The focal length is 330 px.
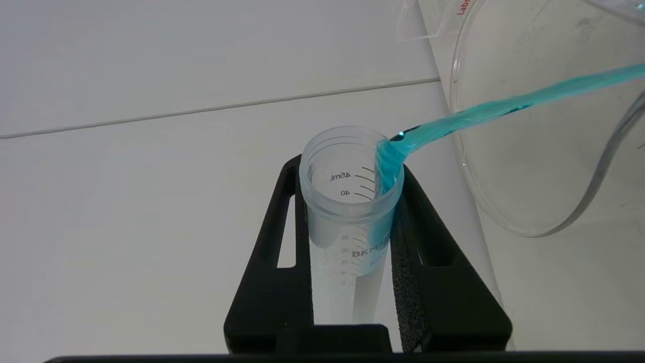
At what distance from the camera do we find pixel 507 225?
0.329m

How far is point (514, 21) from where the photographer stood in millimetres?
256

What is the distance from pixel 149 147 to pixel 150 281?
0.153m

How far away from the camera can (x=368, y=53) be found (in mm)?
425

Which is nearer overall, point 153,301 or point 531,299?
point 531,299

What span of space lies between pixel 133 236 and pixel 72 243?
67 mm

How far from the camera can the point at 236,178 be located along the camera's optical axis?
378mm

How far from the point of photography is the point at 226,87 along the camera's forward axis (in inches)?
16.11

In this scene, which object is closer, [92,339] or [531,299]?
[531,299]

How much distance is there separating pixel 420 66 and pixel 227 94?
9.81 inches

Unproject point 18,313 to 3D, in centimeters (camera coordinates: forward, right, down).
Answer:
(33.4, -31.1, 13.9)

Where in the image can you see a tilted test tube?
[348, 212]

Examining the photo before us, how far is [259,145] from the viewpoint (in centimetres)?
38.9

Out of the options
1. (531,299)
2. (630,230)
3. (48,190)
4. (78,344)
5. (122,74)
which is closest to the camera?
(630,230)

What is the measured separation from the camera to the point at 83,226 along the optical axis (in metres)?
0.360

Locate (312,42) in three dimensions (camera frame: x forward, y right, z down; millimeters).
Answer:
(429, -9, -180)

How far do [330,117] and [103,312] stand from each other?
328 millimetres

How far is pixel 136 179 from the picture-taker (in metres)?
0.375
